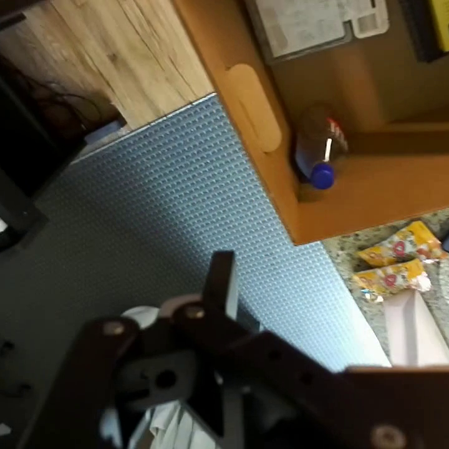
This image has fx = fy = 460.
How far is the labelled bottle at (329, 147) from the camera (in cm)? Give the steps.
Physical span ≈ 7.1 cm
Endpoints: (296, 144), (348, 150)
Apparent span = √((348 - 296)² + (150 - 144)²) = 52 px
Distance = focal length × physical span / apparent span = 460 × 7.1 / 52 = 62.8 cm
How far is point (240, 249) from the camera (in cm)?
198.9
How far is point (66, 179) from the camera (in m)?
1.835
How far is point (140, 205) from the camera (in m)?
1.888
